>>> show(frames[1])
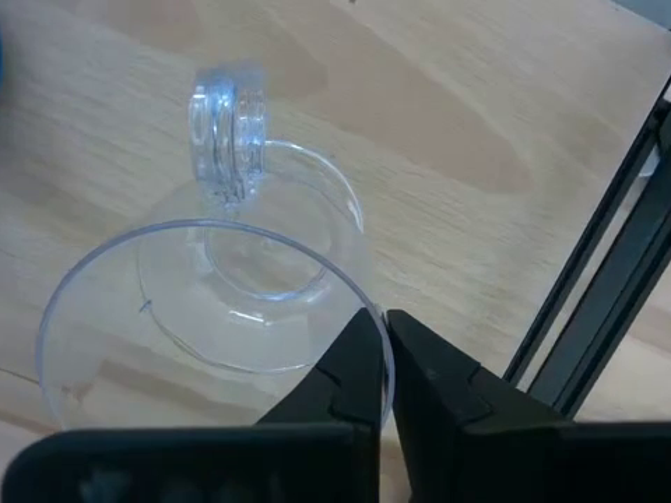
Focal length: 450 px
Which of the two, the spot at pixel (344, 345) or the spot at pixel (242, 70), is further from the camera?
the spot at pixel (242, 70)
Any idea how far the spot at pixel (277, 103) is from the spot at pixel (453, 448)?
about 5.7 inches
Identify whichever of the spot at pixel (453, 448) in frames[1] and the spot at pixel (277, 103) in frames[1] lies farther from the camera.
the spot at pixel (277, 103) in frames[1]
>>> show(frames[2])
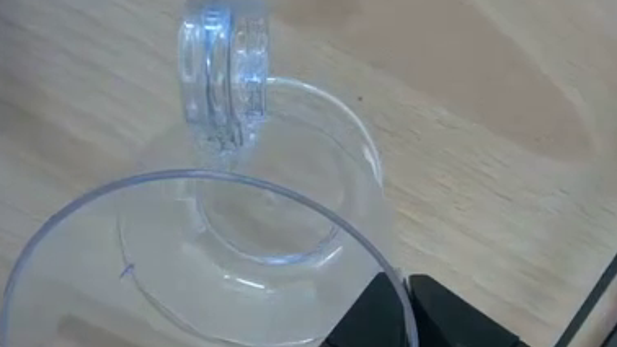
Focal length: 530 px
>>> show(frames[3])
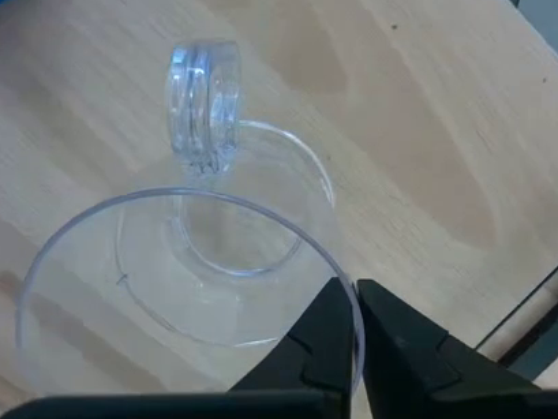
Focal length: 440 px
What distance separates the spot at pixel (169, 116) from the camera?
about 7.0 inches
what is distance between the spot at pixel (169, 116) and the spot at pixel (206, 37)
about 1.3 inches
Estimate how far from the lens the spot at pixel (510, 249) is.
about 7.2 inches
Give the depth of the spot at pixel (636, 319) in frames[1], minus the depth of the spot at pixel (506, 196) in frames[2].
6.7 inches
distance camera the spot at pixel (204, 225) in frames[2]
about 6.6 inches
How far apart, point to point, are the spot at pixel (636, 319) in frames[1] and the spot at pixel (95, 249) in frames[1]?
about 14.8 inches
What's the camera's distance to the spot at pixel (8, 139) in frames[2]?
about 7.4 inches
